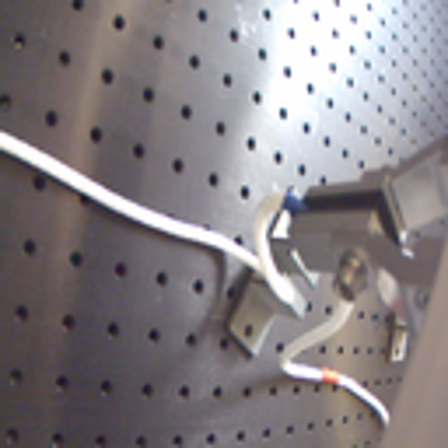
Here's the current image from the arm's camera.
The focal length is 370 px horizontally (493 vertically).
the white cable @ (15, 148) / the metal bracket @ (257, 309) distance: 0.16 meters
